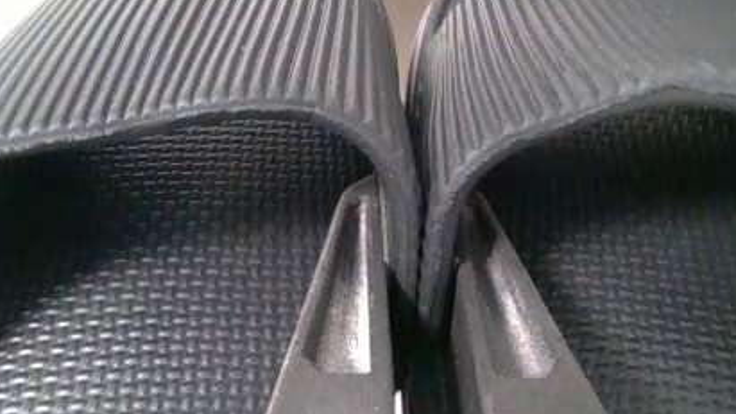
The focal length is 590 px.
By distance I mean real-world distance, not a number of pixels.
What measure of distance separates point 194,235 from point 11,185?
5.3cm

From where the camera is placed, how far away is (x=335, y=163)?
0.585 ft

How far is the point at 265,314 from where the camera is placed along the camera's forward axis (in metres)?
0.146

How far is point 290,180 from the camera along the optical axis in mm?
175

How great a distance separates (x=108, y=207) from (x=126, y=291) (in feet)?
0.096

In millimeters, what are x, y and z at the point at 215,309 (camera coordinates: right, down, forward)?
(-39, 26, 147)

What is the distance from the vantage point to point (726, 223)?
16.5 cm

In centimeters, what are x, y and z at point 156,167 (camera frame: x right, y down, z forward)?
(-6.3, -1.2, 17.5)

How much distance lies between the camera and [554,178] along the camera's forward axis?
17.1 cm

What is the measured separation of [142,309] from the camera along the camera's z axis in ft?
0.480

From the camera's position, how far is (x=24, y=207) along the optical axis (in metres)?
0.161

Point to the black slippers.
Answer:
(391, 103)

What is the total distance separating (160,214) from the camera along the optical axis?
0.166 meters

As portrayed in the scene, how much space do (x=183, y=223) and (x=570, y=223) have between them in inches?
4.30
